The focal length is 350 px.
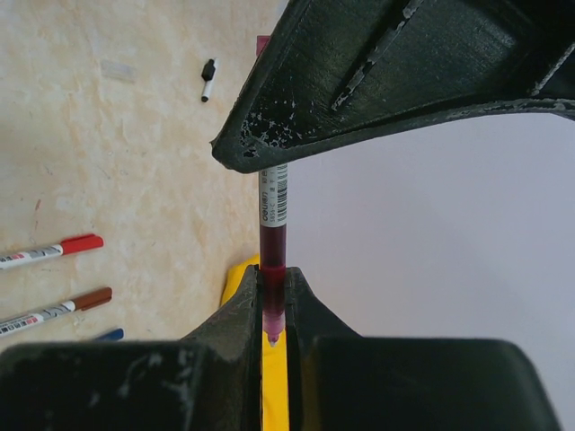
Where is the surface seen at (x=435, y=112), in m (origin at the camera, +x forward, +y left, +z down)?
(0.092, -0.039, -0.028)

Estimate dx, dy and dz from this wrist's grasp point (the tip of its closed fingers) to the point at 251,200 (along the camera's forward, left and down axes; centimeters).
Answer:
(50.0, 6.3, -5.3)

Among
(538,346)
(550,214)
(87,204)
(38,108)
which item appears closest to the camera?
(538,346)

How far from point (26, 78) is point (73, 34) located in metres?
0.070

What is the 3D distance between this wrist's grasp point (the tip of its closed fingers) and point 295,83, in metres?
0.080

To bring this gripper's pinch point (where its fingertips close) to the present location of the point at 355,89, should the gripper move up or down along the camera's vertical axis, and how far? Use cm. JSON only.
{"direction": "up", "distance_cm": 5.4}

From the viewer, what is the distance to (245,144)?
0.100 meters

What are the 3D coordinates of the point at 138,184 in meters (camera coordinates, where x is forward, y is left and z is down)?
(0.396, 0.168, -0.038)

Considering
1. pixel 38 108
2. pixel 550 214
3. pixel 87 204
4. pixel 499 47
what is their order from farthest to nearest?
pixel 550 214
pixel 87 204
pixel 38 108
pixel 499 47

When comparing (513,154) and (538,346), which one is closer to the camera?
(538,346)

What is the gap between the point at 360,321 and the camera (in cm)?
68.9

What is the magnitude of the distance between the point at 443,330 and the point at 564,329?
0.182m

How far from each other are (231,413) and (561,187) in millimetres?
703

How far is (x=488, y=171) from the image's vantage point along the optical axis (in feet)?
2.044

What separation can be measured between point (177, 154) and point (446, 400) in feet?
1.526

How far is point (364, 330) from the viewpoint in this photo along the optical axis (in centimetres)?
7.8

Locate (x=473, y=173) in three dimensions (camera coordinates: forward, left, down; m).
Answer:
(0.632, -0.337, -0.081)

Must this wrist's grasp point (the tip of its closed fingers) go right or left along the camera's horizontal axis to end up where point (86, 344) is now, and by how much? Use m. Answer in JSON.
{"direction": "left", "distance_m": 0.016}

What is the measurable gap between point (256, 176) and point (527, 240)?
48.8 cm

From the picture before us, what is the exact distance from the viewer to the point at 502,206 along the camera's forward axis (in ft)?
2.002

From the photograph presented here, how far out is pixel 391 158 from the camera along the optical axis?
0.690 m

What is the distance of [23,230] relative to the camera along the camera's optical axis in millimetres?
282

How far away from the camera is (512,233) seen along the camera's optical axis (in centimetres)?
60.1

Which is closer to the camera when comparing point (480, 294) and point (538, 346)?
point (538, 346)

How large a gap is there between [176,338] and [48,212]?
29.3cm

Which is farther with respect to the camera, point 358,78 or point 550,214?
point 550,214

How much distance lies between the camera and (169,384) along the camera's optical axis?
0.125 ft
